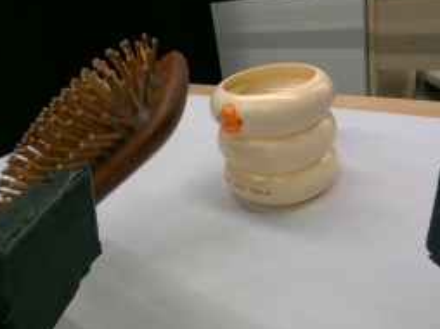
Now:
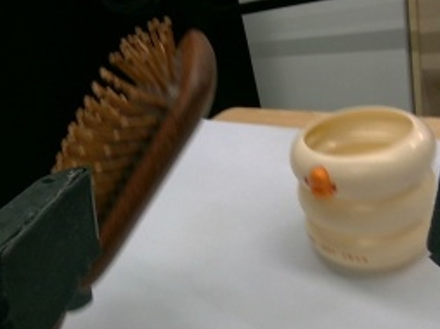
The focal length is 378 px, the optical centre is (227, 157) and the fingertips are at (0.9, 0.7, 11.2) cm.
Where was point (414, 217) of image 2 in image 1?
[314, 154]
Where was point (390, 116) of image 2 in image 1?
[300, 70]
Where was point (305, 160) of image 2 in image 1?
[219, 100]
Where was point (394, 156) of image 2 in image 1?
[294, 96]
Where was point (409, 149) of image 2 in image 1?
[309, 92]
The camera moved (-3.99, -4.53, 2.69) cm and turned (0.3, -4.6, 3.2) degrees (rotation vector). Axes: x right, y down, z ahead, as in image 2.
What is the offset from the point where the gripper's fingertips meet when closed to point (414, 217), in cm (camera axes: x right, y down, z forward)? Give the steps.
In image 1: (314, 154)
Lens distortion: small
Corrected for the turn = (314, 154) rotated by (-0.3, 4.6, -3.2) degrees = (346, 150)
Parallax in x = 346 − 414 = -68 px
Pixels from centre = 346 − 227 = 119 px
Depth = (focal length × move right − pixels from centre × move ahead) / parallax = (378 × (-3.99) − 119 × 2.69) / (-68) = (-1508.22 − 320.11) / (-68) = -1828.33 / (-68) = 26.9 cm
Right of the camera ≈ 13.5 cm
Down from the camera ≈ 4.3 cm
Offset = (right, down, depth) − fingertips = (13.5, 4.3, 26.9) − (0.9, 0.7, 11.2) = (12.6, 3.6, 15.7) cm
Between the fingers? no
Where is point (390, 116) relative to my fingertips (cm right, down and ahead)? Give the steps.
In image 1: (300, 70)
Lens distortion: small
Corrected for the turn = (300, 70) rotated by (-0.3, 4.6, -3.2) degrees = (327, 66)
Parallax in x = 327 − 390 = -63 px
Pixels from centre = 327 − 227 = 100 px
Depth = (focal length × move right − pixels from centre × move ahead) / parallax = (378 × (-3.99) − 100 × 2.69) / (-63) = (-1508.22 − 269) / (-63) = -1777.22 / (-63) = 28.2 cm
Right of the camera = (x − centre x) × depth / focal length = (390 − 227) × 28.2 / 378 = 12.2 cm
Down from the camera = (y − centre y) × depth / focal length = (116 − 157) × 28.2 / 378 = -3.1 cm
Offset = (right, down, depth) − fingertips = (12.2, -3.1, 28.2) − (0.9, 0.7, 11.2) = (11.3, -3.8, 17.0) cm
Between the fingers? no
